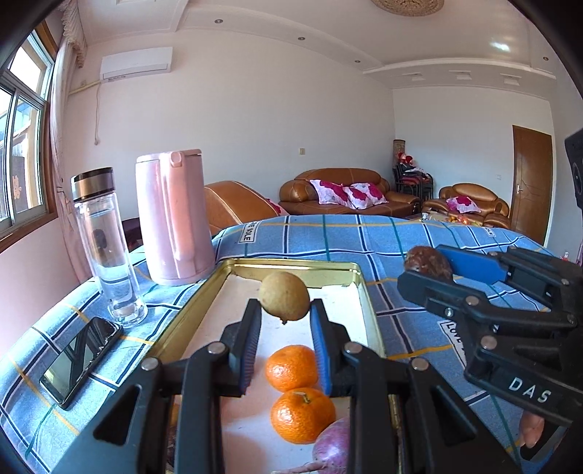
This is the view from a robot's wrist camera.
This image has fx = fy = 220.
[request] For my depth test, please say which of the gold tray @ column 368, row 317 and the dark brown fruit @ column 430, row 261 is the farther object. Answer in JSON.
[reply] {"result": "gold tray"}
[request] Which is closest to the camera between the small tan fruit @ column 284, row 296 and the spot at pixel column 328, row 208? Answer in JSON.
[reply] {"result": "small tan fruit @ column 284, row 296"}
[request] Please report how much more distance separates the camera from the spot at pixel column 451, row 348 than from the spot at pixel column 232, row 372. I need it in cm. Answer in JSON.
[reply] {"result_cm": 11.7}
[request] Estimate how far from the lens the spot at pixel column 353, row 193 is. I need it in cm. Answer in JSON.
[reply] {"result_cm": 263.0}
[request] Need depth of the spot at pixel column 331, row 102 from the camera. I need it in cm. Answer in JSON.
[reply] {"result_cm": 281.7}
